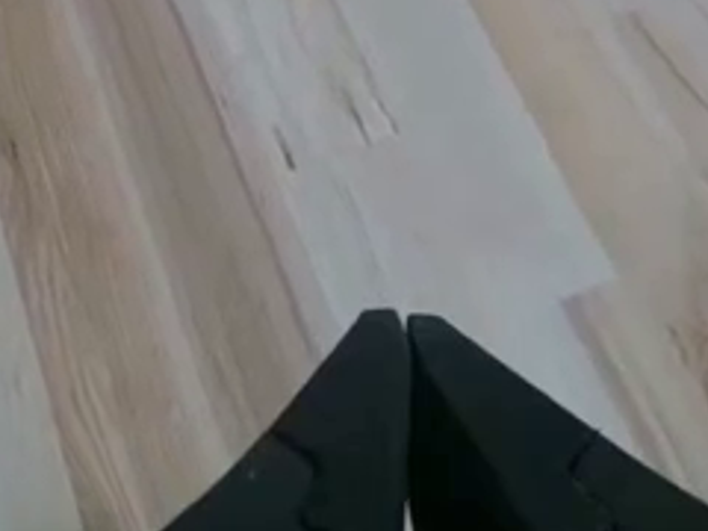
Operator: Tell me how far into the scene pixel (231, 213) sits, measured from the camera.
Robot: around 30.7 centimeters
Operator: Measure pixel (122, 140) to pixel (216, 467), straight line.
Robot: around 11.1 centimeters
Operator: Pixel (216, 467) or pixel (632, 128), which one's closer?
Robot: pixel (216, 467)
